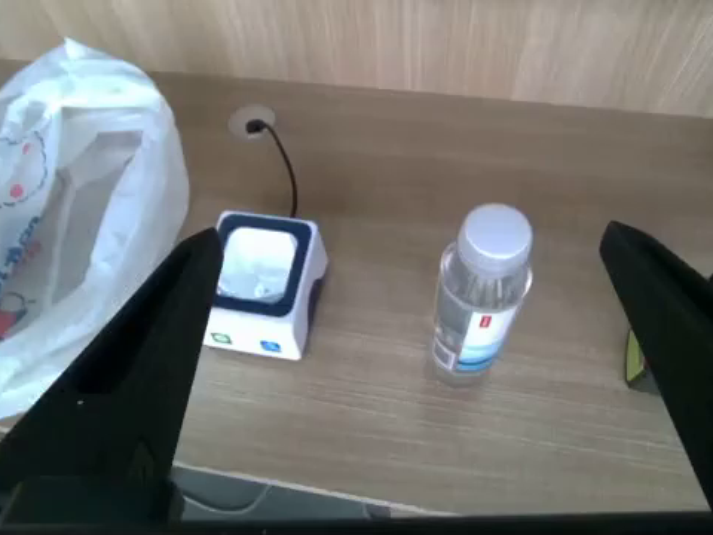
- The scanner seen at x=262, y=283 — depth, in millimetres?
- 445 millimetres
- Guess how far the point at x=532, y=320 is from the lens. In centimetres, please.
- 46.0 centimetres
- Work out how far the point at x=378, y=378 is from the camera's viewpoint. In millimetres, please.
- 436 millimetres
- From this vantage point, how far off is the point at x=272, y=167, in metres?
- 0.566 metres
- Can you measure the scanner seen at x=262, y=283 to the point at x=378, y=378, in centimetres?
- 13.6 centimetres
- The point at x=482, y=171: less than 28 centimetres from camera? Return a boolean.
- false
